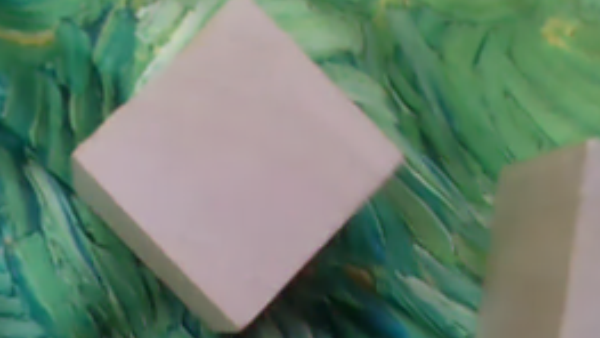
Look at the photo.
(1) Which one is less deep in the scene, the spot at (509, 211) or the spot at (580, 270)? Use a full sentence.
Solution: Weighing the spot at (509, 211) against the spot at (580, 270) for camera distance, the nearer is the spot at (580, 270).
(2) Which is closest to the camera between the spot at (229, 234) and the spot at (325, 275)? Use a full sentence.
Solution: Checking the spot at (229, 234) against the spot at (325, 275), the one with less depth is the spot at (229, 234).
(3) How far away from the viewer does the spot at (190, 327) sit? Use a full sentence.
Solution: The z-distance from the camera to the spot at (190, 327) is 11.4 inches.
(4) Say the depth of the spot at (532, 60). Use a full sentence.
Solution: Measured from the camera, the spot at (532, 60) is 12.5 inches away.
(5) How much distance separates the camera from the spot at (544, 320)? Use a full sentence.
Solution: The spot at (544, 320) sits 10.2 inches from the camera.
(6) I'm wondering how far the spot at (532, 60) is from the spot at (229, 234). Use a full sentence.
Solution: Measured in 3D, the distance from the spot at (229, 234) to the spot at (532, 60) is 5.0 inches.
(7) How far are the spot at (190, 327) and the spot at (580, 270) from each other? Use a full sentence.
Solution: Measured point to point, the spot at (190, 327) and the spot at (580, 270) are 4.2 inches apart.
